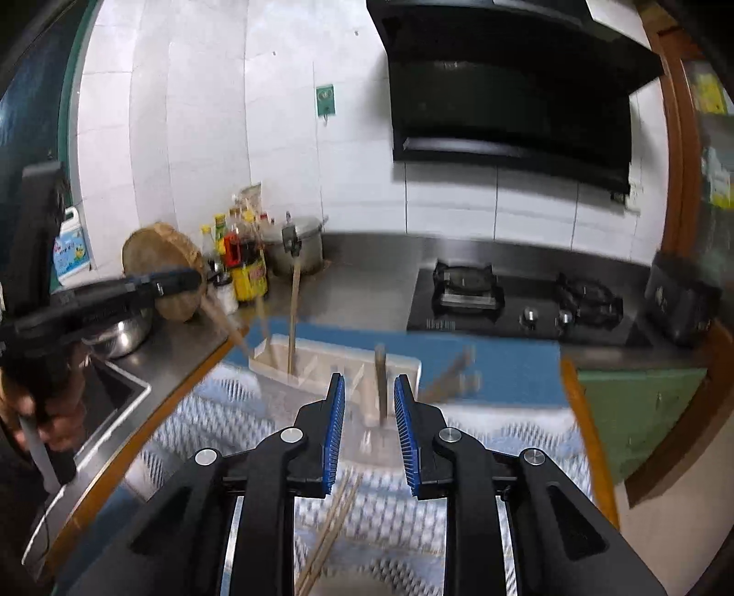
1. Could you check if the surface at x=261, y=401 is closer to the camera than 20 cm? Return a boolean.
False
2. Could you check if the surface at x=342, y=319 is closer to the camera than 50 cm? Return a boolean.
False
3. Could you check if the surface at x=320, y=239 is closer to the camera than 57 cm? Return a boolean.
False
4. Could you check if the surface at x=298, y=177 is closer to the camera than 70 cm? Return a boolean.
False
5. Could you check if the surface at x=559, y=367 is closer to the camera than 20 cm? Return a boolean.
False
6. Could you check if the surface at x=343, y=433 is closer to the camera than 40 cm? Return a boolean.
True
